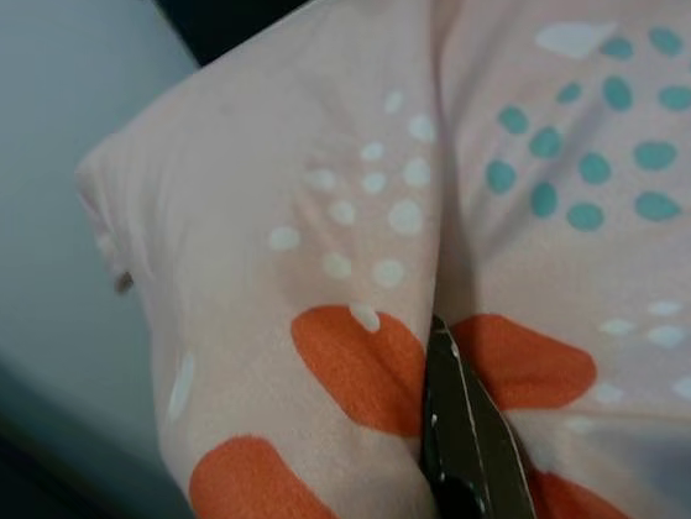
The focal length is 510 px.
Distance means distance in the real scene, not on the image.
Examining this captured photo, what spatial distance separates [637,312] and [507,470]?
0.044 meters

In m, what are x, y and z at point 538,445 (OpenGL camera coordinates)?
(0.031, -0.030, -0.079)

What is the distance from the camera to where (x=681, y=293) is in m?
0.092

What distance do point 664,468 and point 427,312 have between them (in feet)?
0.143

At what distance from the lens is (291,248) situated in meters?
0.103

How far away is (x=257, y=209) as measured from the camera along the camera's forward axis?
0.373 feet

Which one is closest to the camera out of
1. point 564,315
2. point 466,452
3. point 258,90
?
point 466,452

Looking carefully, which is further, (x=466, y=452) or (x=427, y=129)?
(x=427, y=129)

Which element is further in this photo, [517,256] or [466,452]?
[517,256]

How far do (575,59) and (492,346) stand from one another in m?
0.070

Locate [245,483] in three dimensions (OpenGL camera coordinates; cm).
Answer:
(-1.4, -3.1, -6.8)

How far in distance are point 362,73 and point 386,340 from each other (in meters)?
0.074

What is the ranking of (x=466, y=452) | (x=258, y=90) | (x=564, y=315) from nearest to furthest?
(x=466, y=452), (x=564, y=315), (x=258, y=90)

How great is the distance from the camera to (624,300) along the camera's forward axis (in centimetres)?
9.4

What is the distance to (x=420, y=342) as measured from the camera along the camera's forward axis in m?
0.086

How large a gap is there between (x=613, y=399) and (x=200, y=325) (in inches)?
2.92

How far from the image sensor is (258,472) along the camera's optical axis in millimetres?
69

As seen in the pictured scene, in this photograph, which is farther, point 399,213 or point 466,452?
point 399,213

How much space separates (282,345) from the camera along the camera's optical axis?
0.084 metres

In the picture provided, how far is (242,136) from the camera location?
0.440ft

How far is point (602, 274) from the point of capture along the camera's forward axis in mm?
98

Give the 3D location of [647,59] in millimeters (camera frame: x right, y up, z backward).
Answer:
(68, 45, -112)
